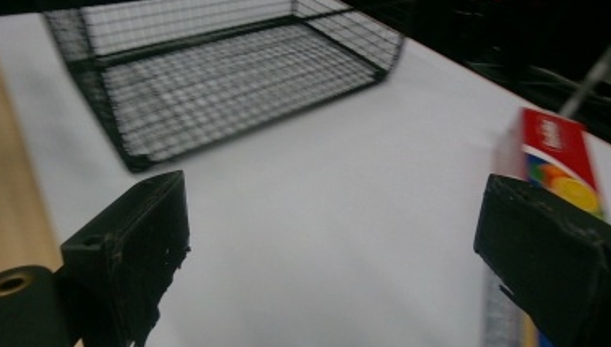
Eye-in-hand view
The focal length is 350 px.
- What's the distance from my viewpoint to the box at (558, 161) in cm?
= 27.7
- Any basket in view?
= yep
